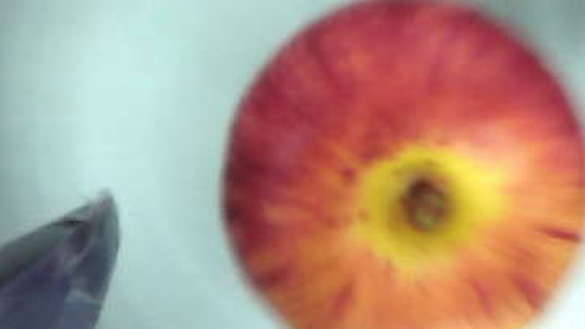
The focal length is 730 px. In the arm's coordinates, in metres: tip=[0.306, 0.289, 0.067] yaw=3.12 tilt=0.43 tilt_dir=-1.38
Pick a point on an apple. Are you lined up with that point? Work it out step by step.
Apple: pixel (407, 184)
Going straight down, the gripper lands at: (376, 217)
Offset right in the picture ≈ 0.006 m
Offset up in the picture ≈ 0.008 m
Picture right, in the arm's axes = (cos(yaw), sin(yaw)) = (cos(3.12), sin(3.12)) = (-1.000, 0.022)
Picture up, in the arm's axes = (-sin(yaw), cos(yaw)) = (-0.022, -1.000)
Move = offset right * picture right + offset up * picture up = 0.006 * (-1.000, 0.022) + 0.008 * (-0.022, -1.000) = (-0.006, -0.008) m
Target = tip + move = (0.306, 0.289) + (-0.006, -0.008) = (0.300, 0.281) m
Length of the move = sqrt((-0.006)^2 + (-0.008)^2) = 0.010 m
Lined up (within 0.02 m)? 0.010 < 0.02, so yes
